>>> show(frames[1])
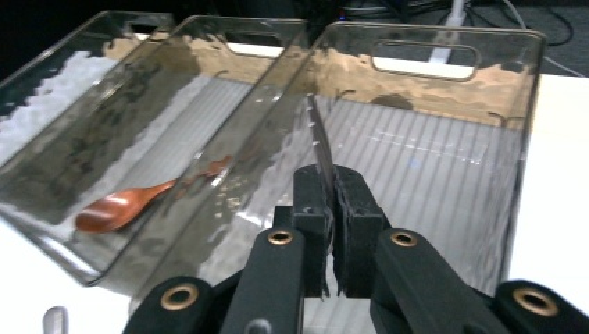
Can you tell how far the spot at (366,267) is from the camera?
approximately 7.6cm
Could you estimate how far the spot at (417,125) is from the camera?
approximately 27.0cm
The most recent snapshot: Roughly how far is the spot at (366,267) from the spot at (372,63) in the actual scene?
approximately 23.8cm
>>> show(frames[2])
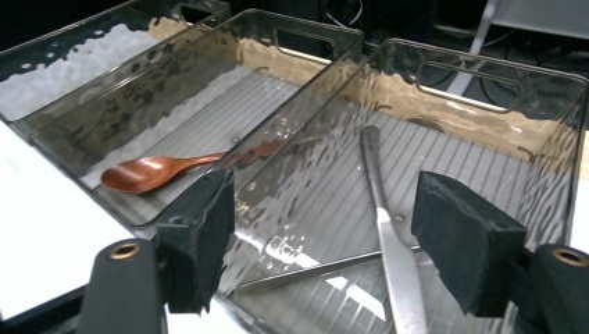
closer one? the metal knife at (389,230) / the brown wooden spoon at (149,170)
the metal knife
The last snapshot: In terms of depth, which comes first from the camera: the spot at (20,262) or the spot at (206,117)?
the spot at (20,262)
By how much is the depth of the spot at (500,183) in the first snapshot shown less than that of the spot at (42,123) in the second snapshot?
6.9cm
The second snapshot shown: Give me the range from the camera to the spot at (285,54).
approximately 37.2cm
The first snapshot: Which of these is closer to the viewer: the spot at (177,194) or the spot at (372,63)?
the spot at (177,194)
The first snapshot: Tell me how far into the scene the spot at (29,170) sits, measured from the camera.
approximately 27.1cm
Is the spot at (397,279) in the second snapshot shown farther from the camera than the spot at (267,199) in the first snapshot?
no
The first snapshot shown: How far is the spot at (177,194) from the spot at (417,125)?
approximately 20.7cm
